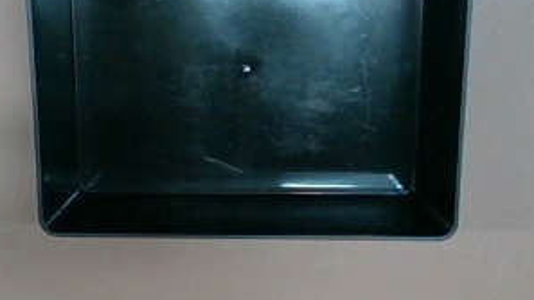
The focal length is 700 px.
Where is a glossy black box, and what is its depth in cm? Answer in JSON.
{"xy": [250, 72], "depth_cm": 60.7}
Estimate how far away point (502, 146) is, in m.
0.60
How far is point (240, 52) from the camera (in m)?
0.60
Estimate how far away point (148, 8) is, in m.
0.60
